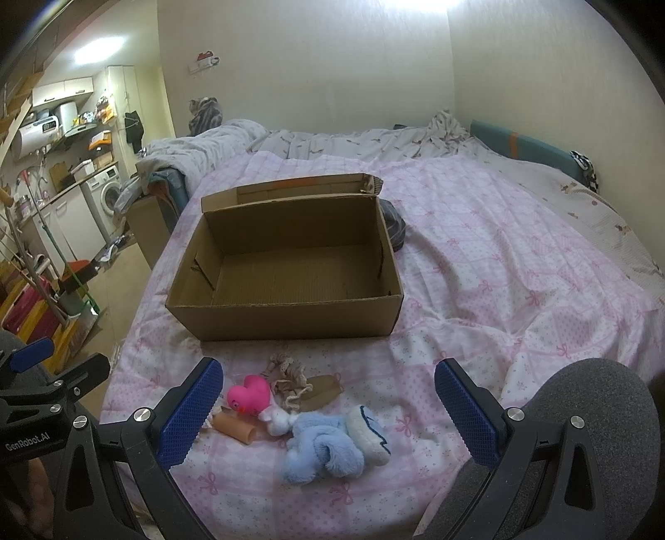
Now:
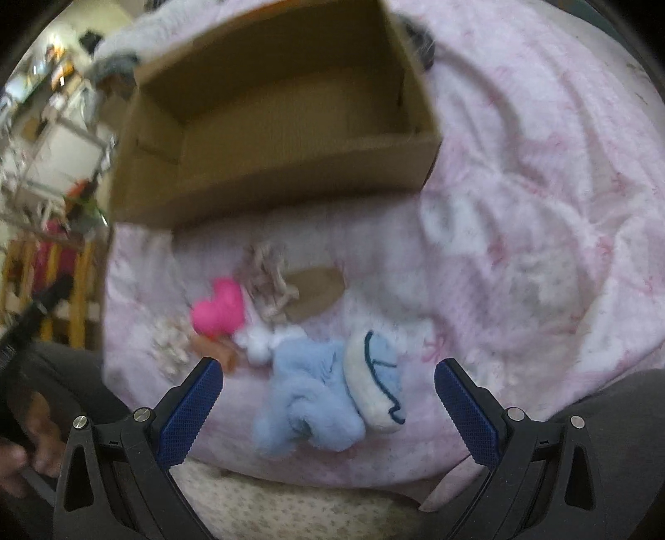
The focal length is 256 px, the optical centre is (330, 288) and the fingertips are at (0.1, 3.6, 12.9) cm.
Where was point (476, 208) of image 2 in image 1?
[425, 339]
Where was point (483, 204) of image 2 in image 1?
[430, 336]
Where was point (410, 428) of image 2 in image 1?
[393, 478]
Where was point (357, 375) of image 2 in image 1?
[357, 425]
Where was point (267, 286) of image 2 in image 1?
[287, 384]
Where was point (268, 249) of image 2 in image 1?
[291, 359]
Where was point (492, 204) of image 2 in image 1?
[436, 335]
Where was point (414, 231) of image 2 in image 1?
[386, 356]
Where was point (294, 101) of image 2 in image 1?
[308, 267]
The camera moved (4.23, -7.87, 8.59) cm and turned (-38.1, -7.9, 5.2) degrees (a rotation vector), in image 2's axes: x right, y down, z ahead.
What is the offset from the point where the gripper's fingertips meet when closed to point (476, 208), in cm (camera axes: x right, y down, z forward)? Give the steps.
Match in image 1: (425, 339)
Lens distortion: too large to triangulate
Depth by eye ≈ 16.6 cm
Right of the camera ≈ 11.1 cm
Down from the camera ≈ -6.1 cm
Offset = (right, down, depth) − fingertips = (11.1, -6.1, 16.6) − (0.1, 3.6, 12.9) = (11.0, -9.7, 3.7) cm
Is that point where the fingertips would close? no
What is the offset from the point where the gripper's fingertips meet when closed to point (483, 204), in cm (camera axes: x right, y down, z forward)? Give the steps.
Match in image 1: (430, 336)
Lens distortion: too large to triangulate
Depth by eye ≈ 16.4 cm
Right of the camera ≈ 11.7 cm
Down from the camera ≈ -6.4 cm
Offset = (right, down, depth) − fingertips = (11.7, -6.4, 16.4) − (0.1, 3.6, 12.9) = (11.6, -10.0, 3.5) cm
Is that point where the fingertips would close? no
